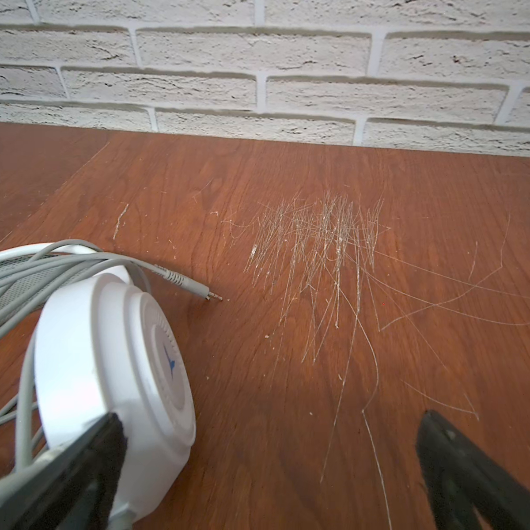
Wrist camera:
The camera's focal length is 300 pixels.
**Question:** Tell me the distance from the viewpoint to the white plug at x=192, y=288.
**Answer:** 222 mm

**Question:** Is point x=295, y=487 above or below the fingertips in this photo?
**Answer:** Below

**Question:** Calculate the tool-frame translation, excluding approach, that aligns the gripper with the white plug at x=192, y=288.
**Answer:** Left 54 mm / down 31 mm

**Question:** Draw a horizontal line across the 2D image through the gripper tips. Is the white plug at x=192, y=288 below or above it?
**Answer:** Above

